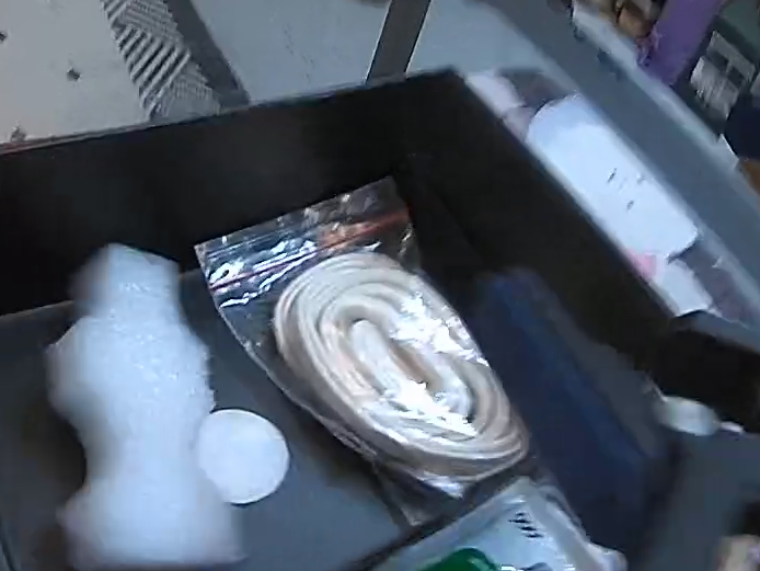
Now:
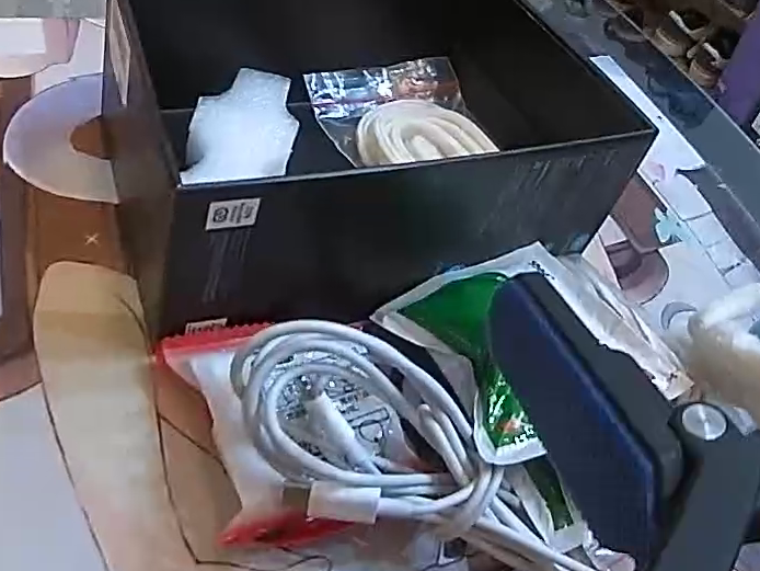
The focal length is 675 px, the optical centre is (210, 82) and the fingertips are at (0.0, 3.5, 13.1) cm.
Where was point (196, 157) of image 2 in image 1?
[76, 408]
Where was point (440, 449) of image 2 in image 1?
out of view
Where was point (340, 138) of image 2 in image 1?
[252, 340]
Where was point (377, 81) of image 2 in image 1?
[297, 234]
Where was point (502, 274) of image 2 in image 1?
[482, 555]
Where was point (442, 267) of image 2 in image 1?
[397, 531]
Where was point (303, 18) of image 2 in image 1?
[199, 178]
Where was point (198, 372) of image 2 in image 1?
out of view
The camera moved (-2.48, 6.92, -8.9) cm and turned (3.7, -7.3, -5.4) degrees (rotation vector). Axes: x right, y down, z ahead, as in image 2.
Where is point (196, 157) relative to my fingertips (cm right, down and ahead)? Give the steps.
Match in image 1: (76, 408)
Lens distortion: too large to triangulate
Depth by eye ≈ 24.2 cm
Right of the camera = (x − centre x) × depth ÷ focal length = (196 − 210) × 24.2 ÷ 675 = -0.5 cm
Down from the camera = (y − centre y) × depth ÷ focal length = (157 − 82) × 24.2 ÷ 675 = 2.7 cm
Offset = (right, down, depth) − fingertips = (-0.5, 2.7, 24.2) − (0.0, 3.5, 13.1) = (-0.5, -0.8, 11.1) cm
If I closed now, would that point be between the fingertips? no
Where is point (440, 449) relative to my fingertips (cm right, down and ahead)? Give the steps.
Match in image 1: out of view, so can't triangulate
Depth by eye ≈ 14.2 cm
Right of the camera ≈ 5.7 cm
Down from the camera ≈ 9.1 cm
Offset = (right, down, depth) − fingertips = (5.7, 9.1, 14.2) − (0.0, 3.5, 13.1) = (5.7, 5.6, 1.1) cm
If I closed now, would that point be between the fingertips? no
